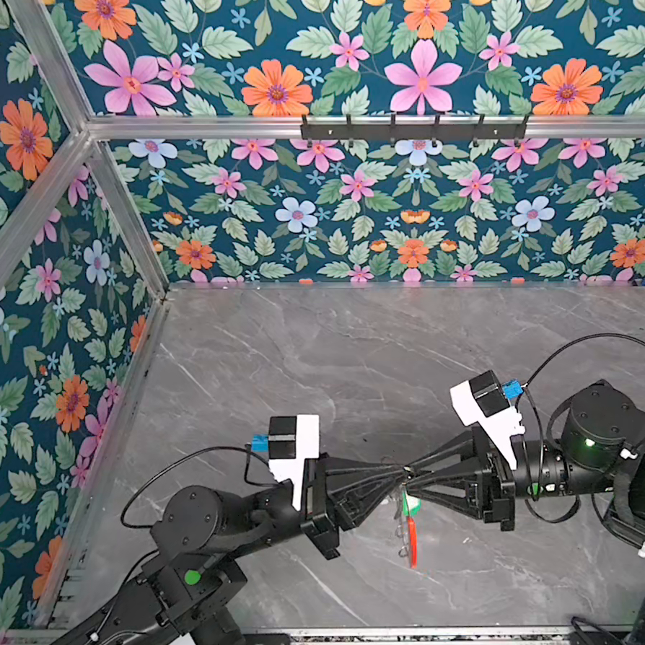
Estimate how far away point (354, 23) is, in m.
0.823
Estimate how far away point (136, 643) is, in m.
0.487
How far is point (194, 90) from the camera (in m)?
0.910
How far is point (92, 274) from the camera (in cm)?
101.9
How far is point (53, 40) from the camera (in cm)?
83.8
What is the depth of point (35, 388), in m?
0.861
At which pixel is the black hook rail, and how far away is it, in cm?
(481, 132), 93.2 cm
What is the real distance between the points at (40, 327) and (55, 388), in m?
0.109
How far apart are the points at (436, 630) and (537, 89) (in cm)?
89.5
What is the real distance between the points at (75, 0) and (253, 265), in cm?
56.8
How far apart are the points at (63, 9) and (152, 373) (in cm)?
64.3
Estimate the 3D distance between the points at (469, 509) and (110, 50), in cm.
89.1
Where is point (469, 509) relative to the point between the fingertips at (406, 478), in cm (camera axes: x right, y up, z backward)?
6.1, -2.5, 1.9
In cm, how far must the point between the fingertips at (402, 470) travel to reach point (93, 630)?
31.8
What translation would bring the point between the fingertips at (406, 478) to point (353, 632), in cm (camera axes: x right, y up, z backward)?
-6.8, -29.3, -24.0
